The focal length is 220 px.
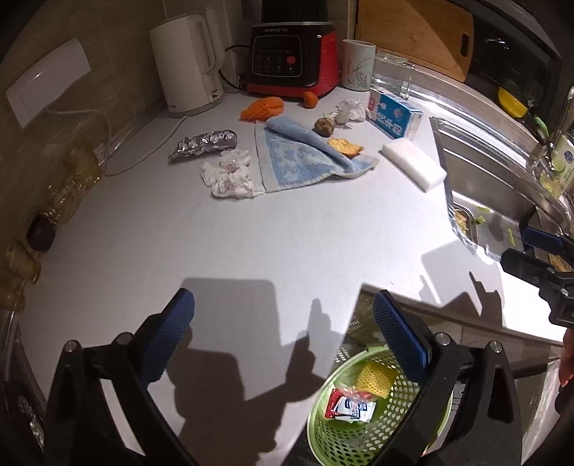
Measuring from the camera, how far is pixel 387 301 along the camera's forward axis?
97 mm

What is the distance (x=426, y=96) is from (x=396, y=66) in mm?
143

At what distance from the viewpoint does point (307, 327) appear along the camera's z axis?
188 mm

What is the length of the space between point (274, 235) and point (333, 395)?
17.4 centimetres

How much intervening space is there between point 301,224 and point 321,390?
174 mm

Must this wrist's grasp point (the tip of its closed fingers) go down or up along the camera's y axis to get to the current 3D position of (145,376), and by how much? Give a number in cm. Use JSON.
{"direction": "down", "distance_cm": 1.7}

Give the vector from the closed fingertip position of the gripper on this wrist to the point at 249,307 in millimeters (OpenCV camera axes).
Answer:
(-32, 36, 70)

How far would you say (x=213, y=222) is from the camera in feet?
0.846

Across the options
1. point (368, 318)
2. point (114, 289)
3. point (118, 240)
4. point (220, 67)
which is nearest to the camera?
point (368, 318)

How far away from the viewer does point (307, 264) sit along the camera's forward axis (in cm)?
22.2

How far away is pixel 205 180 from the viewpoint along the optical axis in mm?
295

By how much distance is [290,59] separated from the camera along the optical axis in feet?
1.153

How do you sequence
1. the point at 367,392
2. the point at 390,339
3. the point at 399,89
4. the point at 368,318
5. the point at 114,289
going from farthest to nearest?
the point at 399,89 → the point at 114,289 → the point at 368,318 → the point at 367,392 → the point at 390,339

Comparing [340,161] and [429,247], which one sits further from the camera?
[340,161]

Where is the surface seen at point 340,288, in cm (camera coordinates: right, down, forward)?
(5.6, 5.3, 20.6)

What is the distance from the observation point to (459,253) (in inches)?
8.41

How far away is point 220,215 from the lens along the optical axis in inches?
10.37

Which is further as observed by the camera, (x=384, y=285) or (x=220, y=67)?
(x=220, y=67)

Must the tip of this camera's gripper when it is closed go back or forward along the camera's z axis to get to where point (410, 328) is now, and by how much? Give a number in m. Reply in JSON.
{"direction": "back", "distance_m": 0.057}

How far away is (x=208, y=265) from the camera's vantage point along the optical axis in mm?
227

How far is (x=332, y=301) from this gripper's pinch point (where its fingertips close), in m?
0.089

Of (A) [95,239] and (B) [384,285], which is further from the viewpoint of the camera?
(A) [95,239]

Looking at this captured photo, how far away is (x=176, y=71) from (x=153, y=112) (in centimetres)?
17.7

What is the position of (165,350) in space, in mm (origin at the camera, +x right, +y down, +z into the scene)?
(-49, 49, 73)

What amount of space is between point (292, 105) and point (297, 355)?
1.491 feet

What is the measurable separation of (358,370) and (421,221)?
0.194m

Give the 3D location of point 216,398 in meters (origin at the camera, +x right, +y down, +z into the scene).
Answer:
(-0.060, 0.149, 0.152)
